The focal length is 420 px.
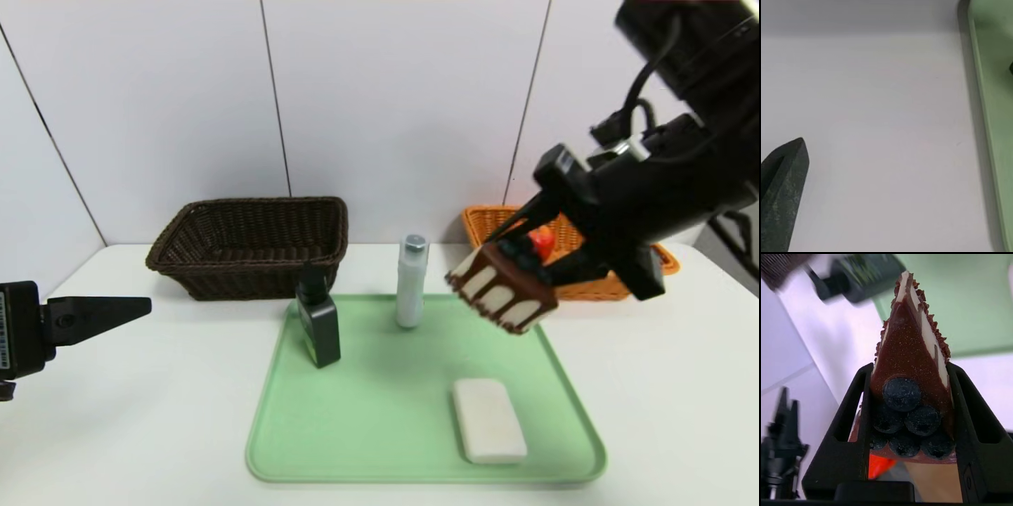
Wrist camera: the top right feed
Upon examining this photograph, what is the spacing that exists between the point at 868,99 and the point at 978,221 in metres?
0.131

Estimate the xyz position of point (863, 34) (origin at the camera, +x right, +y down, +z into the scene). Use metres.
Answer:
(-0.019, -0.077, 0.369)

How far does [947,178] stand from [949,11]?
157mm

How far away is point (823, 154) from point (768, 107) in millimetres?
56

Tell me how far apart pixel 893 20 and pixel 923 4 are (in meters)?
0.034

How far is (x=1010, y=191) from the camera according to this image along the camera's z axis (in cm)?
32.8

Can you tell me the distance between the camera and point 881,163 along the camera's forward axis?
32.7 cm

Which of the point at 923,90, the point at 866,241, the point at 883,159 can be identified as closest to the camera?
the point at 866,241

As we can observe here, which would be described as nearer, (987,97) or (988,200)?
(988,200)

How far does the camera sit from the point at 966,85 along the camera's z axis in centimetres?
36.2

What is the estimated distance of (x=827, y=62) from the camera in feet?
1.163

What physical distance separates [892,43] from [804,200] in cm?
15.2

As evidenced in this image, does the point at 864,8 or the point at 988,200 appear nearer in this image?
the point at 988,200

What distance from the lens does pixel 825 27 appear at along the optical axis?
0.367 m

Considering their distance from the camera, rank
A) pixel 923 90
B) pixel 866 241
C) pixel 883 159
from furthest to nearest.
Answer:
pixel 923 90, pixel 883 159, pixel 866 241

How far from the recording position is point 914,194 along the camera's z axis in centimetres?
32.0

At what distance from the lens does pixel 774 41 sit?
35.7cm

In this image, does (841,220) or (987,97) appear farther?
(987,97)

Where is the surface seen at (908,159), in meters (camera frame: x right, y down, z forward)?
(0.018, 0.026, 0.331)

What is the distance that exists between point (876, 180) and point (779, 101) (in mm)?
97

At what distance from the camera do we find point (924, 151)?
0.334 m

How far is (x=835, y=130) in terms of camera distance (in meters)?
0.333

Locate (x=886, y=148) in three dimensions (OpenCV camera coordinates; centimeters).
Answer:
(0.0, 1.8, 33.2)
